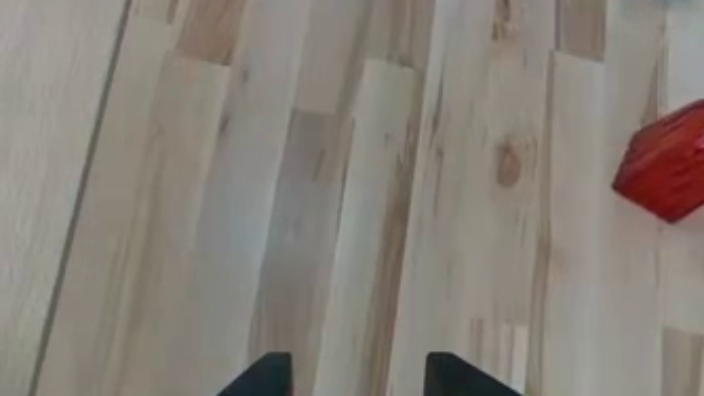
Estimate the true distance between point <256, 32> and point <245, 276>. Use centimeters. ~17.1 cm
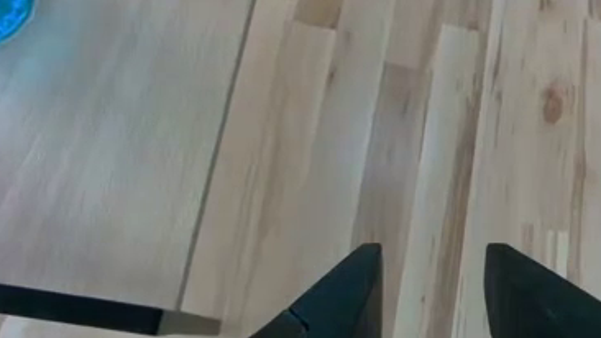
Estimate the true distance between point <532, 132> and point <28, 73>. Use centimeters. ~36.0 cm
